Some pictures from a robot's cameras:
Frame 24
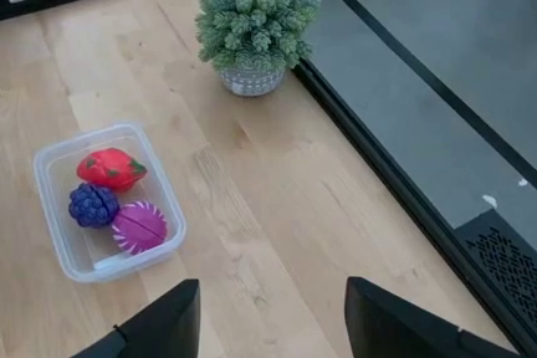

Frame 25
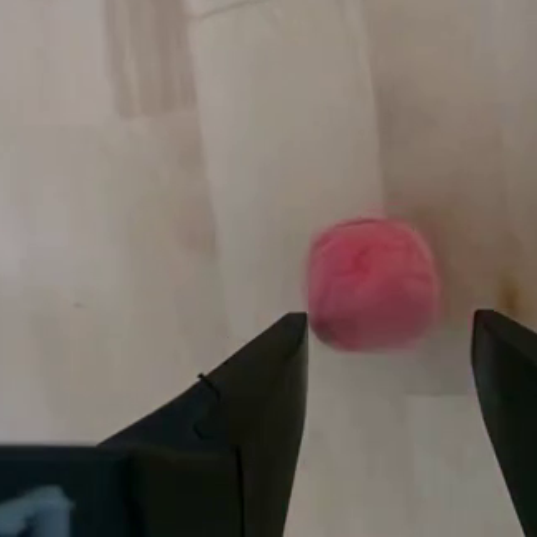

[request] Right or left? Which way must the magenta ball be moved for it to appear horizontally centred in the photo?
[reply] Left.
